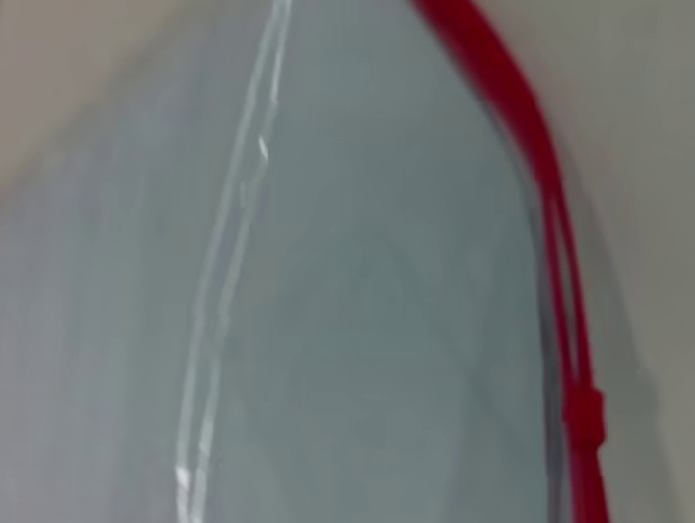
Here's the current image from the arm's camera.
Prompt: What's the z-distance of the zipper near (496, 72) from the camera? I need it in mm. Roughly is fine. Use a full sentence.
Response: The distance between the camera and the zipper near (496, 72) comes out to 276 mm.

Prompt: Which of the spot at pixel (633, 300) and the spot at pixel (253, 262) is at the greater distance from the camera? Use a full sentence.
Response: Comparing the spot at pixel (253, 262) and the spot at pixel (633, 300), the more distant object is the spot at pixel (253, 262).

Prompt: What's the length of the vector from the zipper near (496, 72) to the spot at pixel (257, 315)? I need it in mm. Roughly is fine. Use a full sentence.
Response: As the crow flies, the zipper near (496, 72) to the spot at pixel (257, 315) is 97 mm.

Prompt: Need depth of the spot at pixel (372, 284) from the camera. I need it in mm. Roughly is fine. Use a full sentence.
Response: As far as I can tell, the spot at pixel (372, 284) is 286 mm from the camera.

